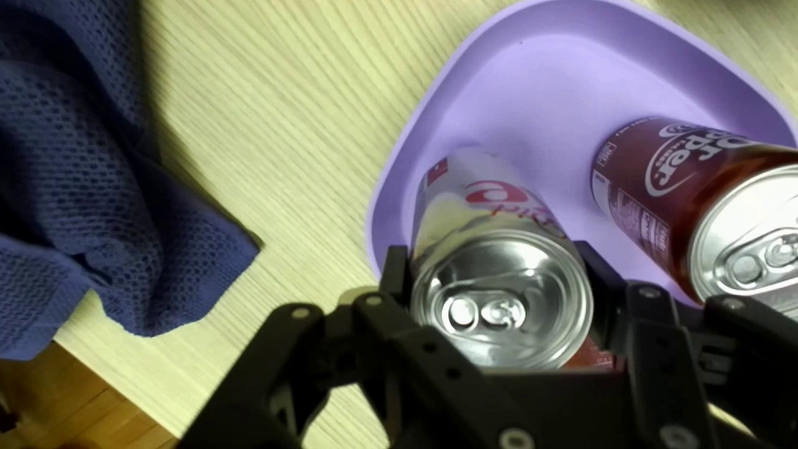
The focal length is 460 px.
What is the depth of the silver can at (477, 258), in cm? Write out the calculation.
Actual span ≈ 5.1 cm
Edges: (412, 257), (581, 260)
Span in the image = sqrt((581 - 412)^2 + (260 - 257)^2) = 169 px
Depth = focal length * actual span / span in the image = 460 * 5.1 / 169 = 13.9 cm
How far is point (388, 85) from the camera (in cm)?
23.8
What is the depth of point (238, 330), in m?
0.293
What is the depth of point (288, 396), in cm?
9.5
